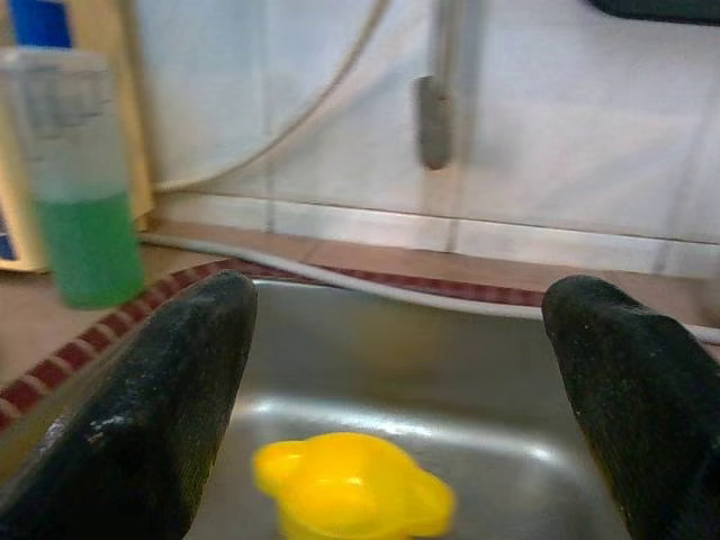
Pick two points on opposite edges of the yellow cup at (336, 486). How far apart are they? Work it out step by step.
Real size ≈ 13.7 cm
Opposite edges: (257, 486), (449, 486)
Apparent size = 449 - 257 = 192 px
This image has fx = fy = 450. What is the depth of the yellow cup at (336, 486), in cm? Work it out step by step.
Depth = focal length · real size / apparent size = 450 · 13.7 / 192 = 32.1 cm
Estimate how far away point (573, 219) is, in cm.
42.4
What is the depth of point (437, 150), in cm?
34.8
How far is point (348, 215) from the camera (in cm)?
45.8
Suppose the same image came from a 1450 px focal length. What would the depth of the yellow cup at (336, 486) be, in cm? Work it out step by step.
Depth = focal length · real size / apparent size = 1450 · 13.7 / 192 = 103.5 cm
